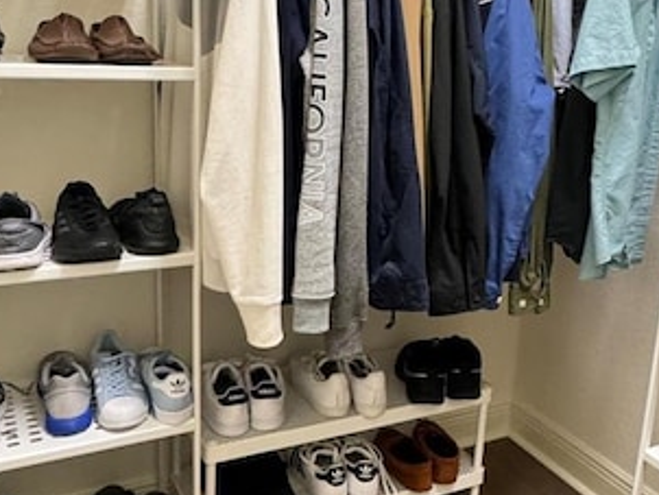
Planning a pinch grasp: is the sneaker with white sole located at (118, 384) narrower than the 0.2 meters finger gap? yes
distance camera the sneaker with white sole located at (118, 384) approx. 1.62 meters
